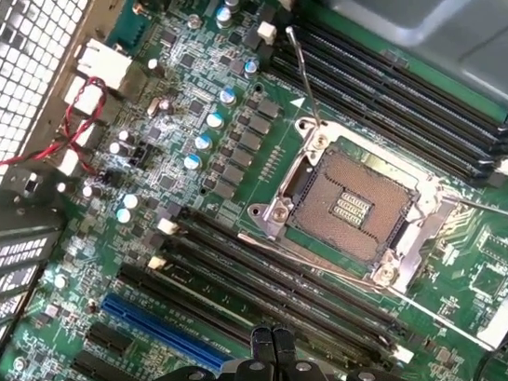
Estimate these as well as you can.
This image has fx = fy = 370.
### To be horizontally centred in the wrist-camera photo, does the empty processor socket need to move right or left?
left

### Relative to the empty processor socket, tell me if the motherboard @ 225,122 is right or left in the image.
left

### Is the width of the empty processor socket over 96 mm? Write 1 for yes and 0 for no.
0

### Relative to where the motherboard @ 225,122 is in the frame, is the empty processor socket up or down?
down

